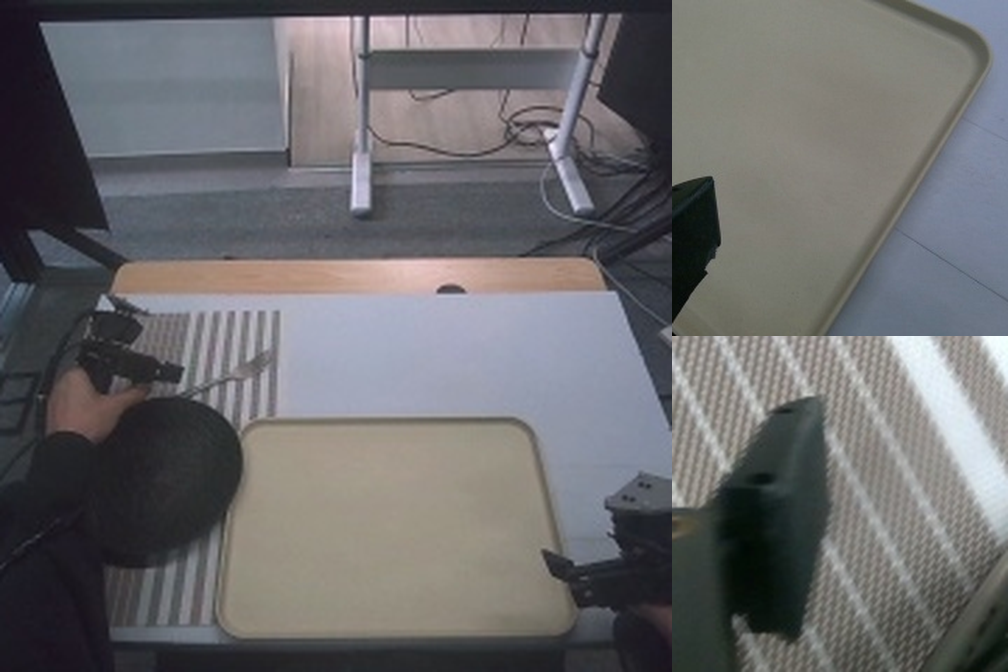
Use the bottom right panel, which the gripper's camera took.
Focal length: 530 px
Please verify whether the lens is less than 70mm from the point at (741, 342).
(A) Yes (B) No
B
Tell me the distance from the viewpoint to the point at (866, 436).
(A) 129mm (B) 266mm
A
depth of the point at (956, 518)
(A) 66mm (B) 127mm
B
Along the viewing direction, how far away is the point at (755, 414)?
(A) 129mm (B) 80mm
A
What's the depth to the point at (873, 407)?
(A) 233mm (B) 130mm (C) 417mm
B
Give me the range from the camera to the point at (866, 407).
(A) 130mm (B) 277mm (C) 591mm (D) 61mm
A
Give the depth of the point at (871, 537) relative to the camera.
(A) 125mm (B) 77mm (C) 29mm (D) 47mm
A
